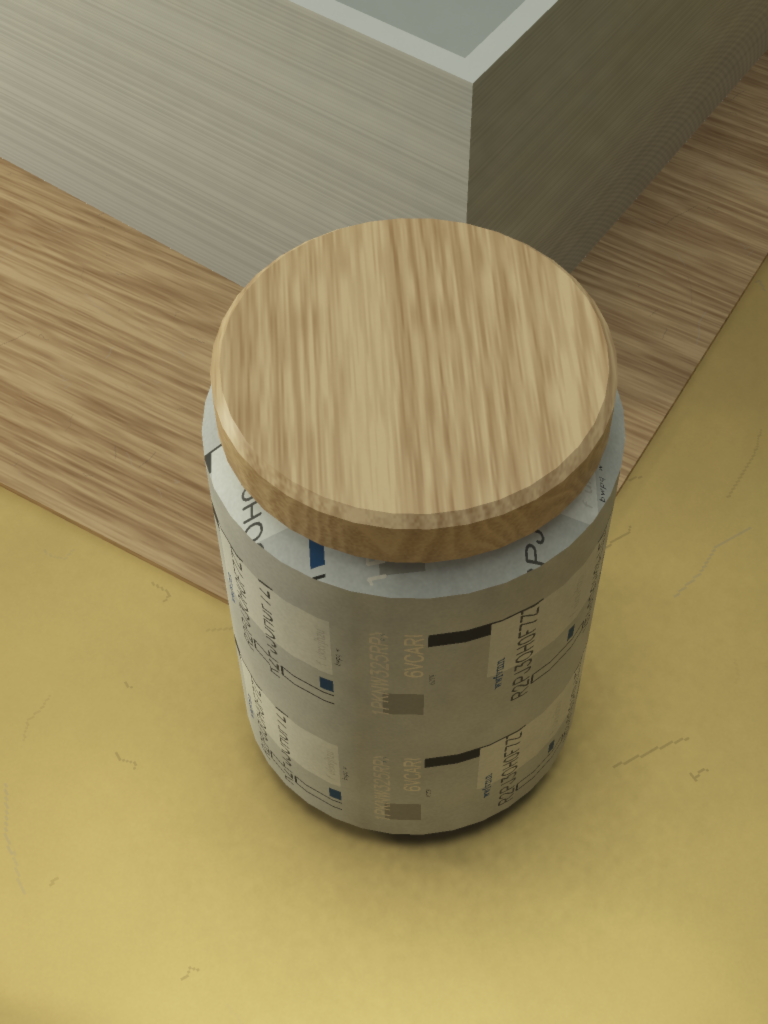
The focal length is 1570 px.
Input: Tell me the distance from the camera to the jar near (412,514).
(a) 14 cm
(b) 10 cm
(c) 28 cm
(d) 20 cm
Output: (c) 28 cm
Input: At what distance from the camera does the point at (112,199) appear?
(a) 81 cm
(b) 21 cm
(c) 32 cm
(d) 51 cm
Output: (d) 51 cm
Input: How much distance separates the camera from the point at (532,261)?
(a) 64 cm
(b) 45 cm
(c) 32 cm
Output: (c) 32 cm
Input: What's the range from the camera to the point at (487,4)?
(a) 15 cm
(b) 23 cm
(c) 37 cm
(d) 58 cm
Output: (d) 58 cm
